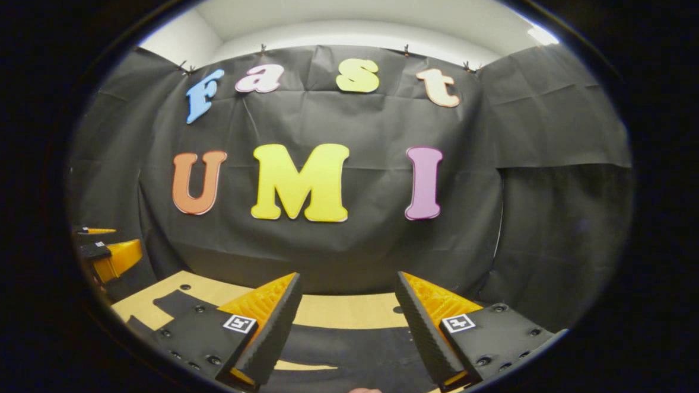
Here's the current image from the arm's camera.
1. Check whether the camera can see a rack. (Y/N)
N
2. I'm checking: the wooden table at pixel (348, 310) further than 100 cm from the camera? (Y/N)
N
